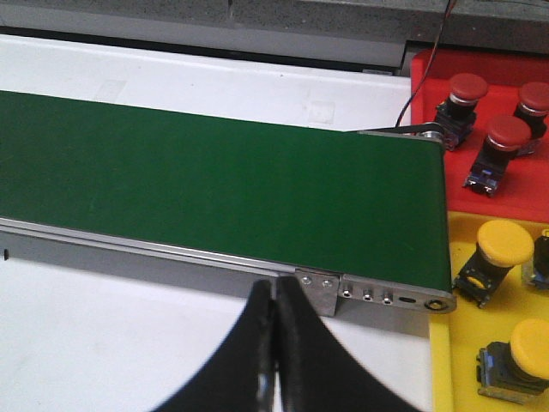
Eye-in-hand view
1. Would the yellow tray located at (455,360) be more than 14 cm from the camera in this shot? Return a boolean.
True
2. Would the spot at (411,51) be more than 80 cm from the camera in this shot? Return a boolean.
False
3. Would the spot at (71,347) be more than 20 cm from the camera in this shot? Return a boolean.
True
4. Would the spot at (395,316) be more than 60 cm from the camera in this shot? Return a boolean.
False
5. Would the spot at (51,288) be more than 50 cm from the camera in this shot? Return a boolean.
False
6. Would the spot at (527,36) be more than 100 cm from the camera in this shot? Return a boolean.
False
